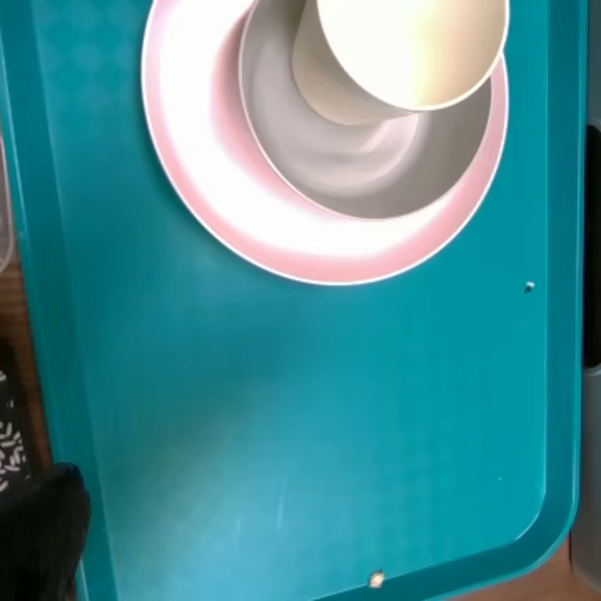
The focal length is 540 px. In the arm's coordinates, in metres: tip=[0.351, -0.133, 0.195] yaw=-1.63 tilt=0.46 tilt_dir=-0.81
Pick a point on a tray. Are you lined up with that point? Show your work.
Tray: pixel (319, 436)
Spot straight below the gripper: (223, 319)
Offset right in the picture ≈ 0.052 m
Offset up in the picture ≈ -0.070 m
Picture right, in the arm's axes = (cos(yaw), sin(yaw)) = (cos(-1.63), sin(-1.63)) = (-0.059, -0.998)
Picture up, in the arm's axes = (-sin(yaw), cos(yaw)) = (0.998, -0.059)
Move = offset right × picture right + offset up × picture up = 0.052 × (-0.059, -0.998) + (-0.070) × (0.998, -0.059) = (-0.073, -0.048) m
Target = tip + move = (0.351, -0.133) + (-0.073, -0.048) = (0.278, -0.181) m
Distance to move = √((-0.073)² + (-0.048)²) = 0.087 m
Lined up (within 0.02 m)? 0.087 ≥ 0.02, so no
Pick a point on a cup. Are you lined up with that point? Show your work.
Cup: pixel (393, 57)
Spot straight below the gripper: (223, 319)
Offset right in the picture ≈ 0.052 m
Offset up in the picture ≈ 0.108 m
Picture right, in the arm's axes = (cos(yaw), sin(yaw)) = (cos(-1.63), sin(-1.63)) = (-0.059, -0.998)
Picture up, in the arm's axes = (-sin(yaw), cos(yaw)) = (0.998, -0.059)
Move = offset right × picture right + offset up × picture up = 0.052 × (-0.059, -0.998) + 0.108 × (0.998, -0.059) = (0.105, -0.058) m
Target = tip + move = (0.351, -0.133) + (0.105, -0.058) = (0.456, -0.191) m
Distance to move = √(0.105² + (-0.058)²) = 0.120 m
Lined up (within 0.02 m)? 0.120 ≥ 0.02, so no
